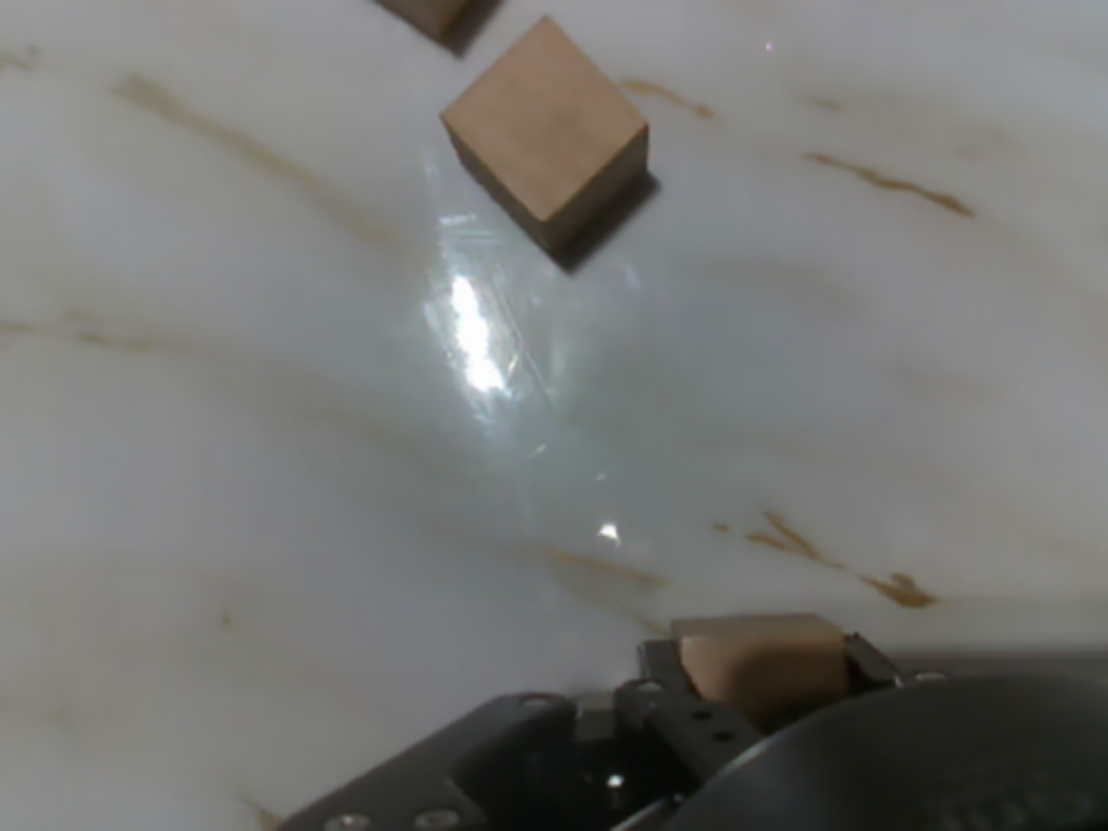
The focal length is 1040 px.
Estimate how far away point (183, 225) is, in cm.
23.5
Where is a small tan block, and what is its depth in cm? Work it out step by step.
Pixel: (550, 130)
Edges: (487, 70), (610, 202)
Apparent size = sqrt((610 - 487)^2 + (202 - 70)^2) = 180 px
Actual size: about 3.6 cm
Distance = focal length * actual size / apparent size = 1040 * 3.6 / 180 = 20.8 cm
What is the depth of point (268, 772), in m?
0.23
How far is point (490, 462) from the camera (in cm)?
22.9
